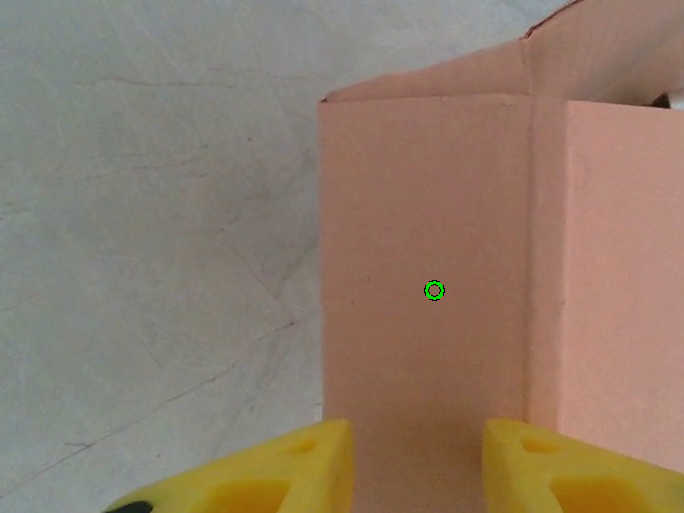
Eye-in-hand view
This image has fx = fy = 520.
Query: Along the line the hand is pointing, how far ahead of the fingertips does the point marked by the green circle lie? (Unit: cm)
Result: 1.4
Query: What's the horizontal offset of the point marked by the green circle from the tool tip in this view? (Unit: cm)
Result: 0.3 to the right
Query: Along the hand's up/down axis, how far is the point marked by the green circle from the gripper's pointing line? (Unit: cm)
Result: 2.4 up
